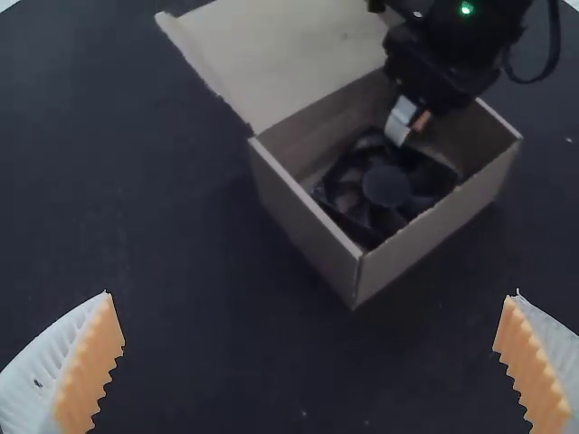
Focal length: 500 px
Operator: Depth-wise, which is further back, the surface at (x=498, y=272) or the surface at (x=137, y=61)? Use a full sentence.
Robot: Seen from the camera, of the surface at (x=498, y=272) and the surface at (x=137, y=61) the further one is the surface at (x=137, y=61).
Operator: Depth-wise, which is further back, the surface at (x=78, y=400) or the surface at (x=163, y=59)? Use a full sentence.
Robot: Seen from the camera, of the surface at (x=78, y=400) and the surface at (x=163, y=59) the further one is the surface at (x=163, y=59).
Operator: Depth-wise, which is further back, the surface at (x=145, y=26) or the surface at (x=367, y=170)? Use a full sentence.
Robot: Seen from the camera, of the surface at (x=145, y=26) and the surface at (x=367, y=170) the further one is the surface at (x=145, y=26).
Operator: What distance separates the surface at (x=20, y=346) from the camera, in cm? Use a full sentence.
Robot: The depth of the surface at (x=20, y=346) is 36.6 cm.
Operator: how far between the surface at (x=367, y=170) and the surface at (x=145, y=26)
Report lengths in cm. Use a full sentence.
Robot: From the surface at (x=367, y=170) to the surface at (x=145, y=26) it is 38.8 cm.
